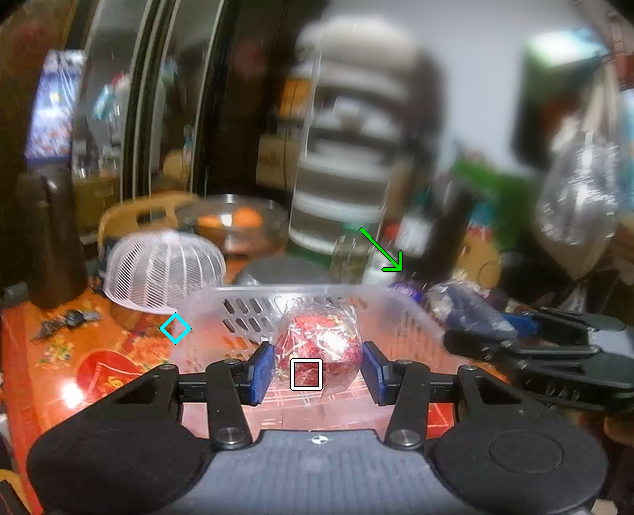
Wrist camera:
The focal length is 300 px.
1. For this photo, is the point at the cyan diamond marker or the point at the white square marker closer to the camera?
the point at the white square marker
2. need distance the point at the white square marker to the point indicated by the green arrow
approximately 47.2 cm
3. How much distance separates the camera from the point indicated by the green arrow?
approximately 56.6 cm
